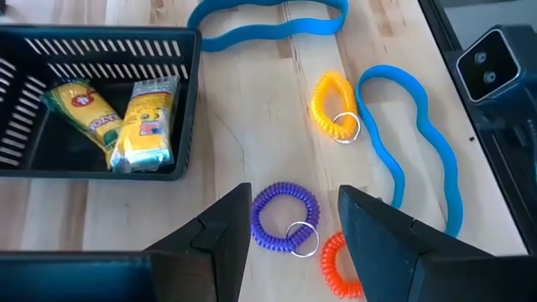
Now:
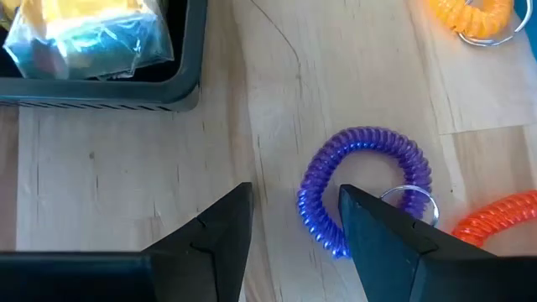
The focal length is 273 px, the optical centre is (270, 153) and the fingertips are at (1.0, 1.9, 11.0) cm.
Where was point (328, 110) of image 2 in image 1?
[259, 177]
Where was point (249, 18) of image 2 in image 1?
[217, 128]
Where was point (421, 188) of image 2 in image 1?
[309, 223]
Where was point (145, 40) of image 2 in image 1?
[162, 157]
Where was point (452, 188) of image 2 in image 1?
[326, 222]
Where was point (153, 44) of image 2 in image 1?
[166, 158]
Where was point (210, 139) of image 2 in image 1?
[192, 195]
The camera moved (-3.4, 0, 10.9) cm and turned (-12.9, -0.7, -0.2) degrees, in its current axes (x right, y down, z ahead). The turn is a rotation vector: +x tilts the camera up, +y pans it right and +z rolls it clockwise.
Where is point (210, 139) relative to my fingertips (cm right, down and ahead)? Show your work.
Same point in image 1: (192, 195)
Lens distortion: too large to triangulate
Estimated depth: about 10.3 cm
Right of the camera = (x - centre x) * depth / focal length = (210 - 270) * 10.3 / 273 = -2.3 cm
Down from the camera = (y - centre y) * depth / focal length = (139 - 153) * 10.3 / 273 = -0.5 cm
From the fingertips = (right, down, depth) - fingertips = (-2.3, -0.5, 10.3) - (1.0, 1.9, 11.0) = (-3.3, -2.4, -0.7) cm
Would closing now pinch that exact spot? no
